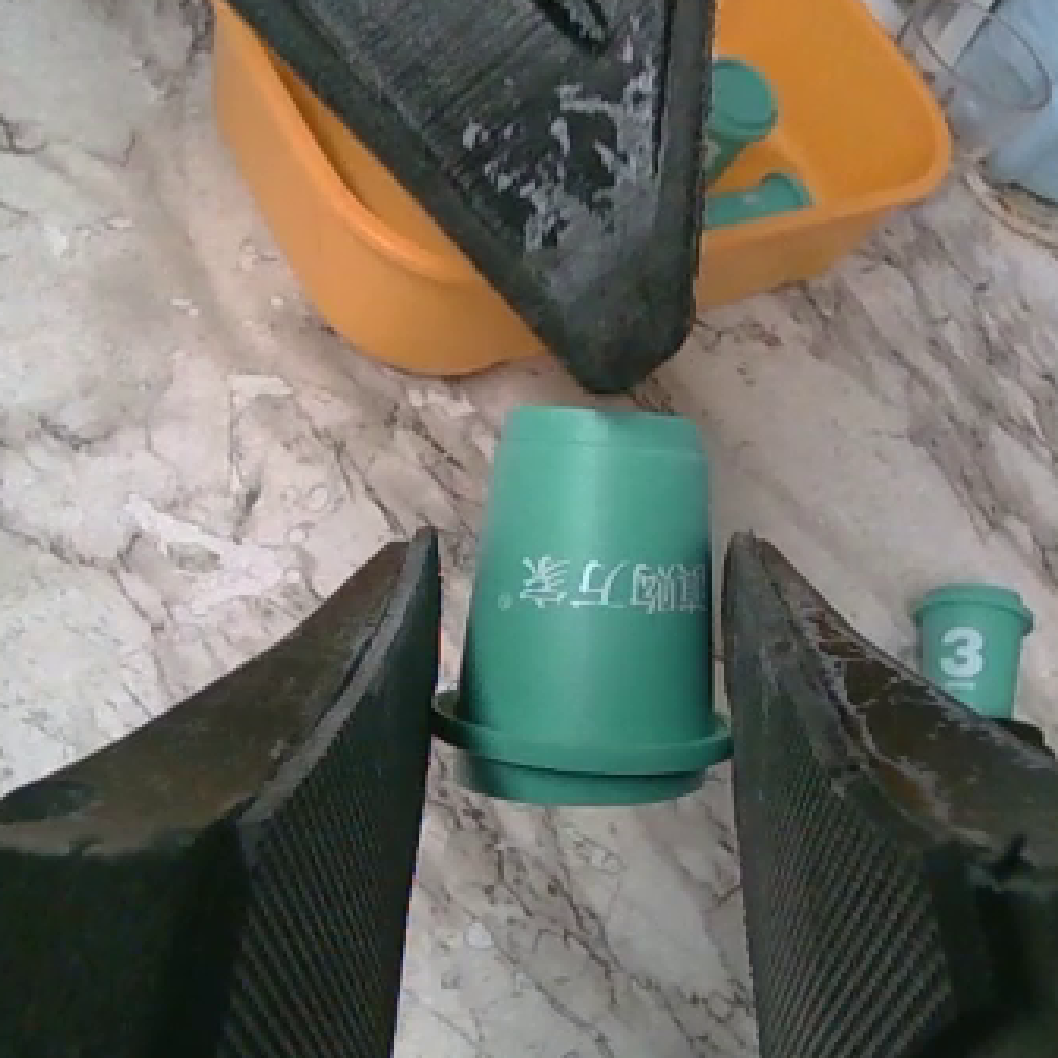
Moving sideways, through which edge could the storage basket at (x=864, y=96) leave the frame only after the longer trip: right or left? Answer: left
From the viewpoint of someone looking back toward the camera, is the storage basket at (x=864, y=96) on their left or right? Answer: left
